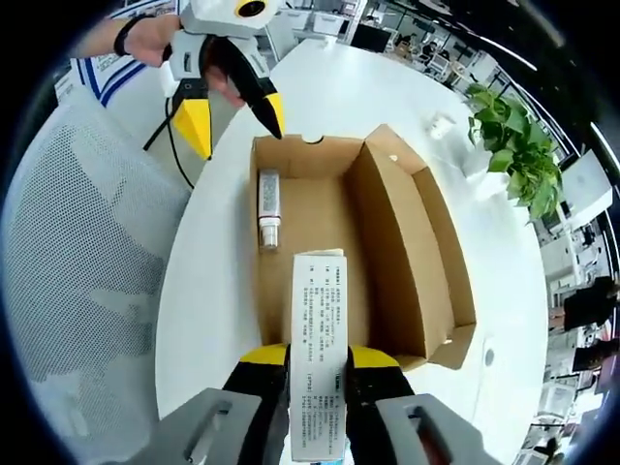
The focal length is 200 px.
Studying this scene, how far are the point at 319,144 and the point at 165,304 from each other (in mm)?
300

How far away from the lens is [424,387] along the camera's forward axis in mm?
241

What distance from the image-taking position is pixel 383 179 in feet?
0.77

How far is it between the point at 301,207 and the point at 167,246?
0.697 feet

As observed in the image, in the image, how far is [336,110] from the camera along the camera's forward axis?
0.42m

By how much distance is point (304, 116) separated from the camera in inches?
15.13

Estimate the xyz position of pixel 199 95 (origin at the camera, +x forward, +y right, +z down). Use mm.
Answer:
(99, -87, -113)

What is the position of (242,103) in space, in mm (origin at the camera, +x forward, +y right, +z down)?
(169, -82, -158)

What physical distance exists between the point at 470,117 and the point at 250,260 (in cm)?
70.6

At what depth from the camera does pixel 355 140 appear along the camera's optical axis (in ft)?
0.83

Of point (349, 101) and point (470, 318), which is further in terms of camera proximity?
point (349, 101)

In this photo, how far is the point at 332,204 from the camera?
308mm

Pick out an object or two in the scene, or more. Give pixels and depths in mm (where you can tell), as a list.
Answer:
- mesh chair [77,251]
- white printed carton [319,358]: 85 mm
- open brown cardboard shoe box [397,262]: 223 mm
- potted green plant [514,145]
- white tube [268,204]: 255 mm
- small white cup [441,124]: 431 mm

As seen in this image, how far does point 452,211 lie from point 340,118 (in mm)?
333

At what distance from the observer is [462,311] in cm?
26.1

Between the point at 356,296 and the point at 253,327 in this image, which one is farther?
the point at 356,296

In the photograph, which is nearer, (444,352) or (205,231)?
(444,352)

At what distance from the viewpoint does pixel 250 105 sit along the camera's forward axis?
159 millimetres
